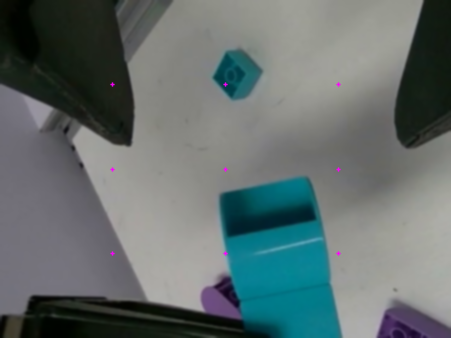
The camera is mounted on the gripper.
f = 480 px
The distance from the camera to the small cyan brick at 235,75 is 42.5 cm.
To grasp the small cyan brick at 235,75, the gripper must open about 3.9 cm.
